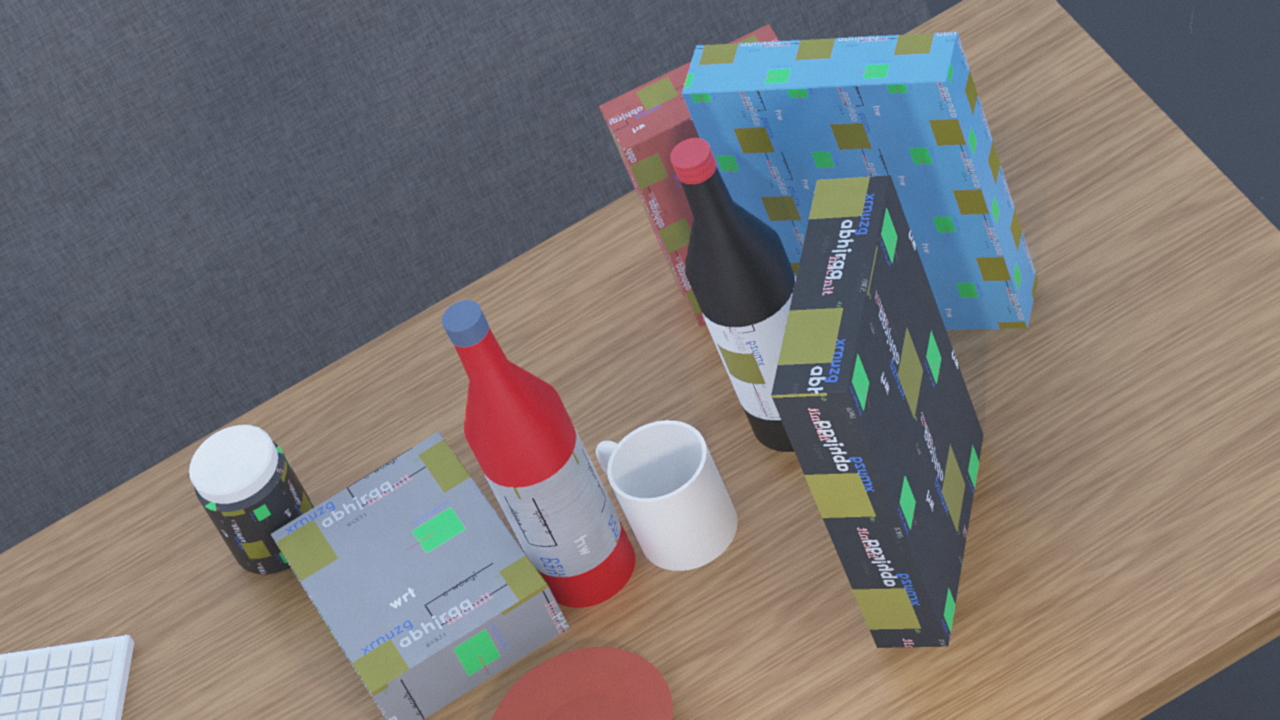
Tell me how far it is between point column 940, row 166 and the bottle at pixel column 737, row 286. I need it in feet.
Approximately 0.6 ft.
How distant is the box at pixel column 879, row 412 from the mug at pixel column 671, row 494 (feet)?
Approximately 0.8 ft.
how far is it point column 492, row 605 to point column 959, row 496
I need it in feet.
Approximately 1.2 ft.
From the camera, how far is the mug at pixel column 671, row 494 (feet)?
Approximately 8.8 ft.
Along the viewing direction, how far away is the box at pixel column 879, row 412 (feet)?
Approximately 8.1 ft.
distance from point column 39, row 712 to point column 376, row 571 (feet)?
Approximately 1.0 ft.
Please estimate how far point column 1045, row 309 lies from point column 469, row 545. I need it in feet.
Approximately 1.6 ft.
